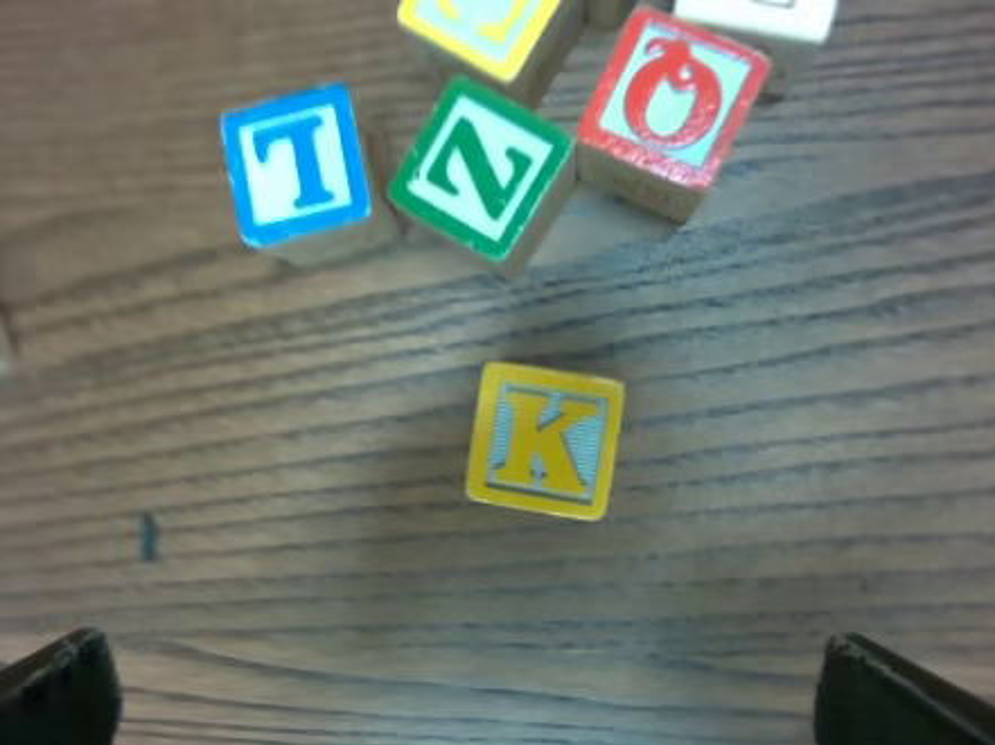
Teleop here, how wide is the yellow block @ x=547, y=416 so I can set the jaws (meters)? Answer in a sentence.
=> The breadth of the yellow block @ x=547, y=416 is about 0.029 m.
